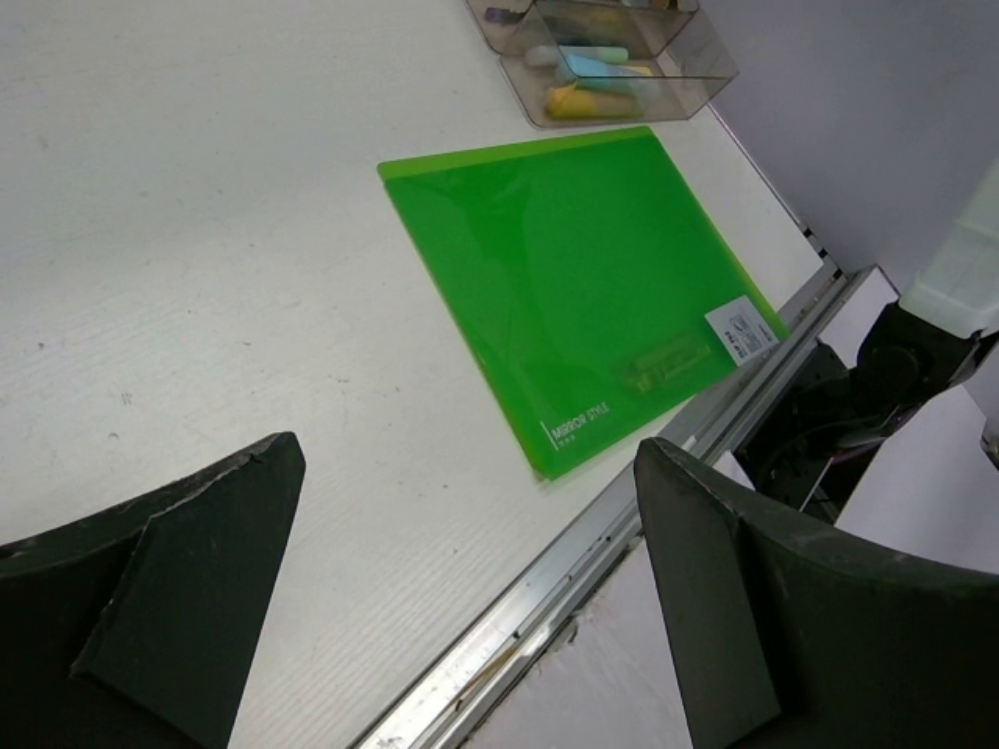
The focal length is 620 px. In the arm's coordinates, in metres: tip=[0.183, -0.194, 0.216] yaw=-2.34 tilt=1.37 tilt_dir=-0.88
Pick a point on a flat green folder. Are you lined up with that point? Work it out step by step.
Flat green folder: pixel (576, 281)
Where the gripper would land, going straight down: (289, 568)
Gap right in the picture ≈ 0.183 m
Gap up in the picture ≈ 0.228 m
Picture right, in the arm's axes = (cos(yaw), sin(yaw)) = (cos(-2.34), sin(-2.34)) = (-0.696, -0.718)
Picture up, in the arm's axes = (-sin(yaw), cos(yaw)) = (0.718, -0.696)
Move = gap right · picture right + gap up · picture up = 0.183 · (-0.696, -0.718) + 0.228 · (0.718, -0.696) = (0.036, -0.290) m
Goal = tip + move = (0.183, -0.194) + (0.036, -0.290) = (0.219, -0.484) m
Length of the move = √(0.036² + (-0.290)²) = 0.292 m
Lined up (within 0.02 m)? 0.292 ≥ 0.02, so no
